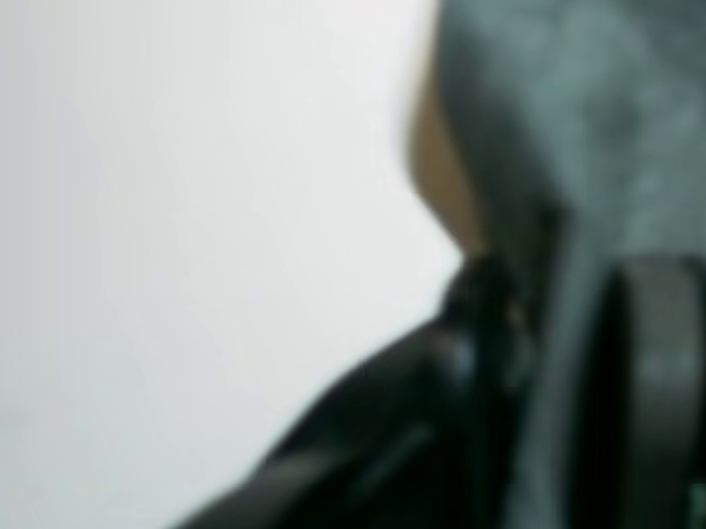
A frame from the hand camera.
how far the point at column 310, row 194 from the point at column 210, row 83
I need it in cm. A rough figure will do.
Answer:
About 3 cm.
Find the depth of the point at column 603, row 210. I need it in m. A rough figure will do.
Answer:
About 0.12 m.
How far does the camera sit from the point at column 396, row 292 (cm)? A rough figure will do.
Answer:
About 13 cm.
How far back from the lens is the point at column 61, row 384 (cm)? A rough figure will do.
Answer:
About 14 cm.
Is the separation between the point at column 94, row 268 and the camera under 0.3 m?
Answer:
Yes.
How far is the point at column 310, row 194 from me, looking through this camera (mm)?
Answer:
About 142 mm.
